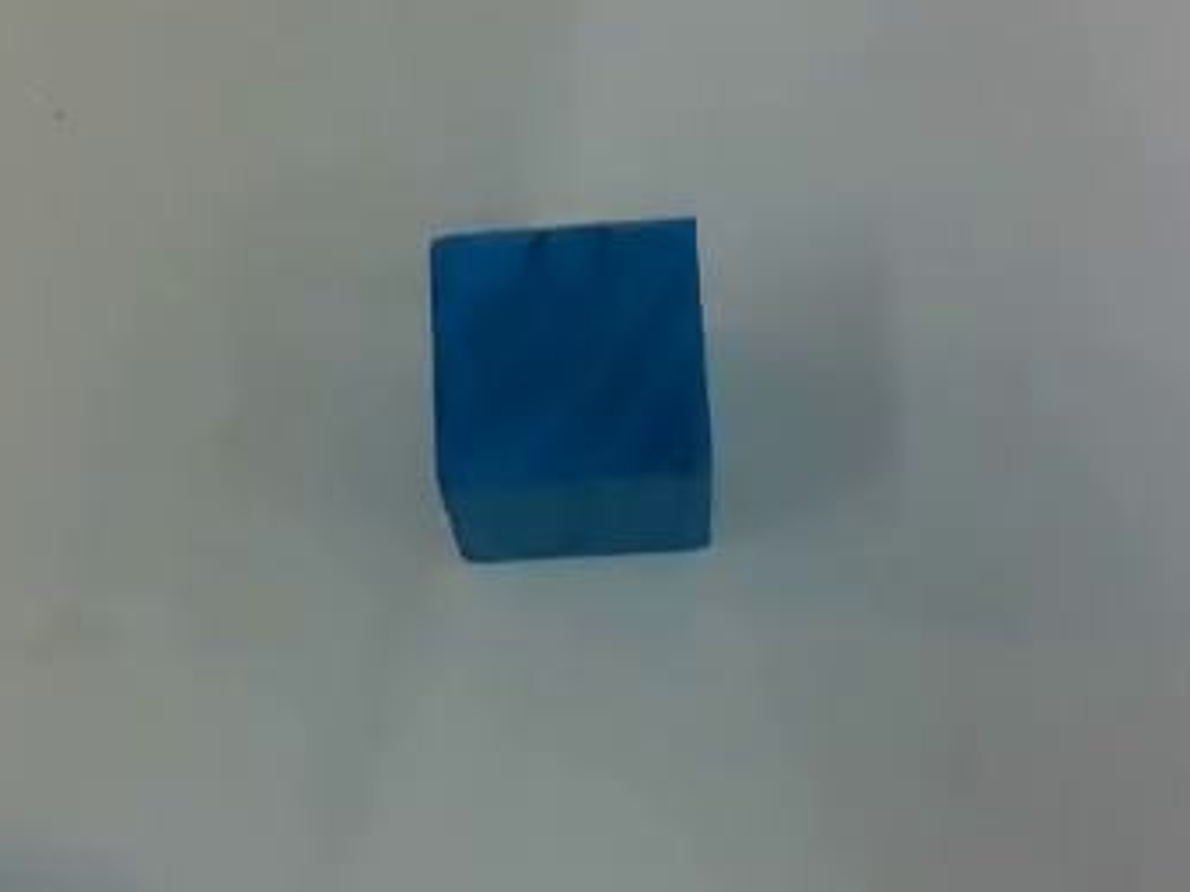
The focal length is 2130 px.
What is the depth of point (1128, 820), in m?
0.40
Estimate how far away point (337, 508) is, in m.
0.44
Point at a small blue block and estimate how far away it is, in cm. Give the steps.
Position in the image: (565, 330)
Edges: (560, 227), (580, 556)
Span in the image = √((580 − 560)² + (556 − 227)²) = 330 px
True span ≈ 6.4 cm
Distance = focal length × true span / span in the image = 2130 × 6.4 / 330 = 41.3 cm
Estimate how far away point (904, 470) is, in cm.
42.2
